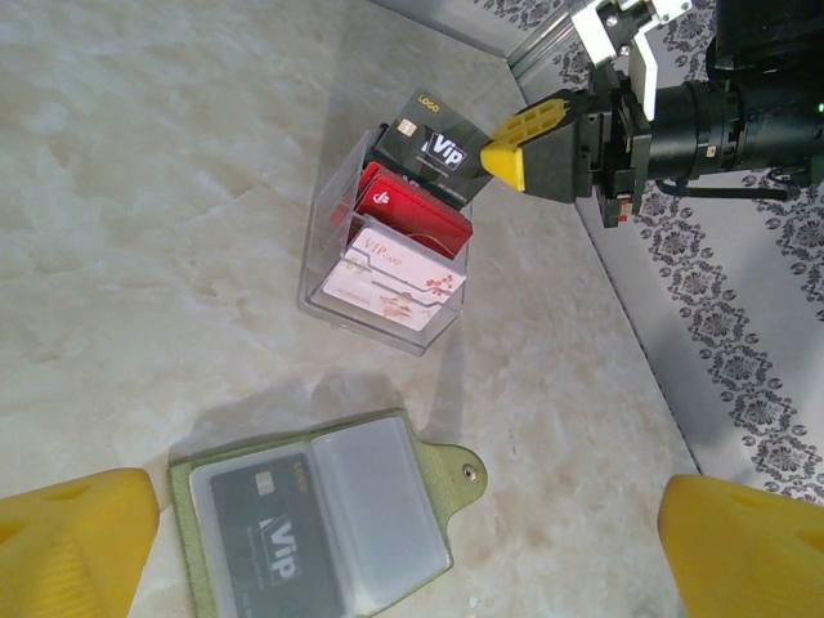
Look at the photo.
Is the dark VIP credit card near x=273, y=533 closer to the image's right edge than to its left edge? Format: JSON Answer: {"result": "no"}
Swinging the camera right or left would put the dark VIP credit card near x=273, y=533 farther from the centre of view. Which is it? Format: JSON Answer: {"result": "right"}
